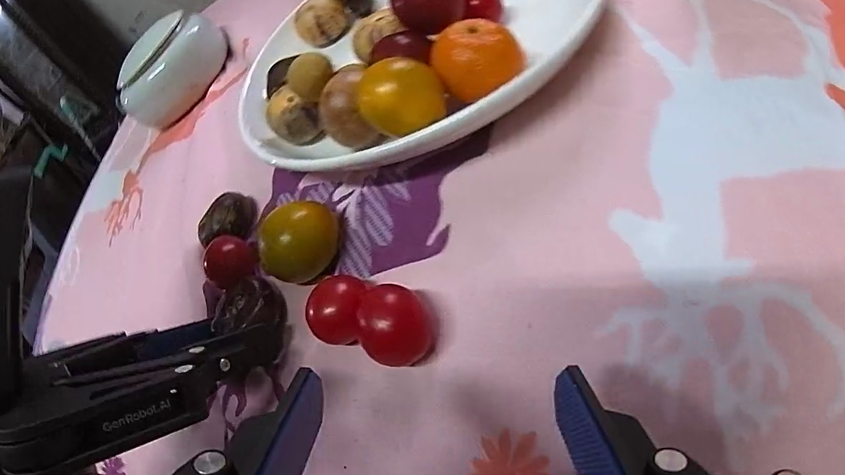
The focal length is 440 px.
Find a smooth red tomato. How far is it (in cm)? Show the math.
Location: (333, 301)
Edge pixels: (327, 342), (341, 275)
Size in pixels = √((341 - 327)² + (342 - 275)²) = 68 px
Physical size ≈ 2.9 cm
Depth = focal length · physical size / size in pixels = 440 · 2.9 / 68 = 18.8 cm
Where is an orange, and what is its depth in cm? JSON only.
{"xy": [476, 56], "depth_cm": 18.2}
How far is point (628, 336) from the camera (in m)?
0.146
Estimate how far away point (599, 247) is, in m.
0.165
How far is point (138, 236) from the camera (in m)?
0.325
